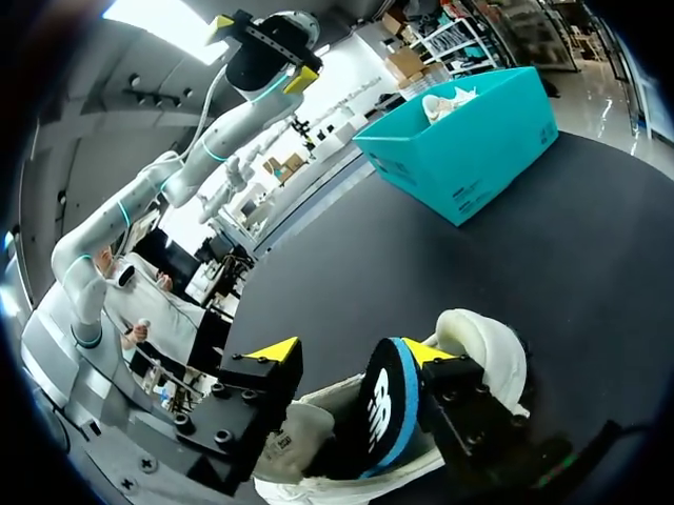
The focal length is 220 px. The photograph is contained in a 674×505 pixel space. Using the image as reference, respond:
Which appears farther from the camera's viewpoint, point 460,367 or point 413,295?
point 413,295

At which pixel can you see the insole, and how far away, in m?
[381, 405], 0.084 m

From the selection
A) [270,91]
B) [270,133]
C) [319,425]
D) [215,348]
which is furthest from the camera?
[270,133]

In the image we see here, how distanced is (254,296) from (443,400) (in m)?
0.697

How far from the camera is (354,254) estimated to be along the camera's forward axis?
16.52 inches

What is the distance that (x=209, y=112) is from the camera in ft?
10.292

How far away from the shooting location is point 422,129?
51.8cm

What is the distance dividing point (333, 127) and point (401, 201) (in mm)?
3684

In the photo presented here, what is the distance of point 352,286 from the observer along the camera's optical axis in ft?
1.168

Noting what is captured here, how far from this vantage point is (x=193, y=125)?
2.754 m

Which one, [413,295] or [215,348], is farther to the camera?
[215,348]

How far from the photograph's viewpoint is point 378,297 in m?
0.302

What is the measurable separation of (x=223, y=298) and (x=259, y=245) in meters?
4.096

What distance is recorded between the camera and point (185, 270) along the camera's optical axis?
213.0cm

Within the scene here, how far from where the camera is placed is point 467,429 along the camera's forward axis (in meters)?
0.045

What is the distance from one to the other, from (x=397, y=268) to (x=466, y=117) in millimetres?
226

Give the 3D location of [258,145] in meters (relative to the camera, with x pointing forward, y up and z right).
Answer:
(1.921, 1.170, -0.959)

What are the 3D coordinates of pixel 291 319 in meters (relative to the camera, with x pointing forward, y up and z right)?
(0.415, -0.119, -0.119)
